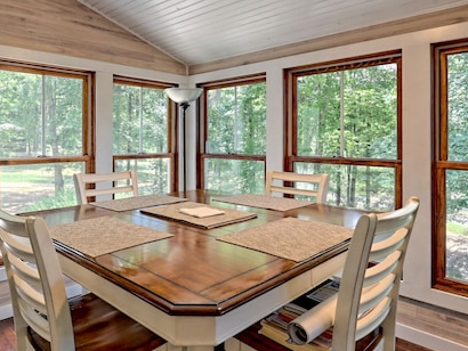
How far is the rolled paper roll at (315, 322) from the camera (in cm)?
102.6
